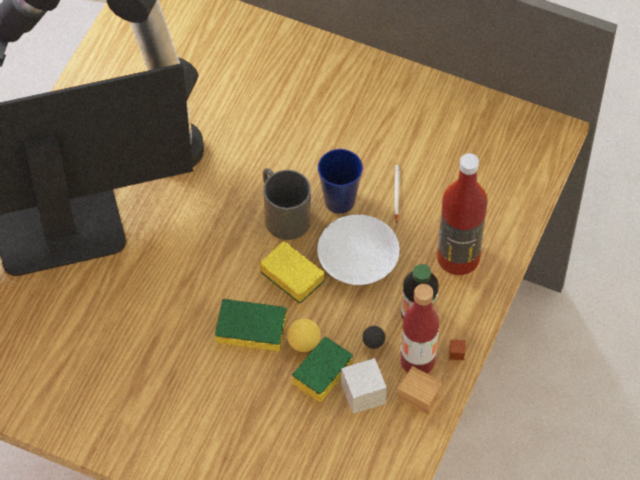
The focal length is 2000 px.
1. Please determine how far apart the sponge located at [322, 369] and the cube located at [363, 386] are. Measure in centimetres. Just the number.
9
2. how far apart the monitor located at [85, 164] and the ball located at [373, 337]
Measure in centimetres. Just the number.
57
3. Please report the distance between the lens and the monitor located at [85, 164]. Measure in centimetres. Just the number.
342
